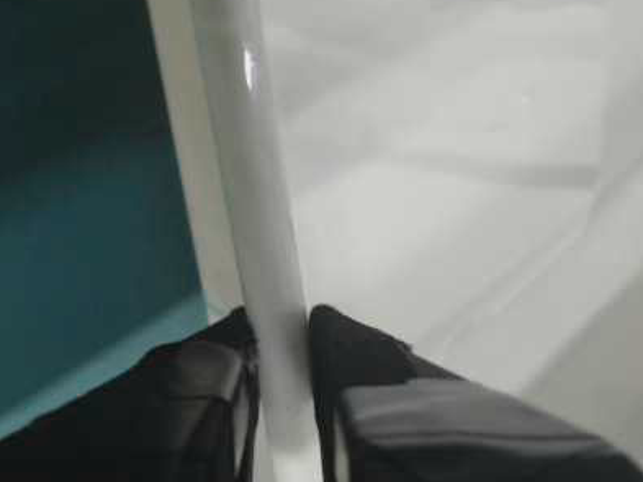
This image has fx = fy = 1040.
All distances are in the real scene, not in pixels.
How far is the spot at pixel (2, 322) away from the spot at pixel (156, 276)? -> About 3.7cm apart.
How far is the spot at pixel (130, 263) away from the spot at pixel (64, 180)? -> About 2.5cm apart.
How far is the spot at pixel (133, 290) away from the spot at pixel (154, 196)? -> About 1.9cm apart.
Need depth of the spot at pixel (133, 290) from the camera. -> Approximately 20.8cm.
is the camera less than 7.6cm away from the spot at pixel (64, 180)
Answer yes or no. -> no
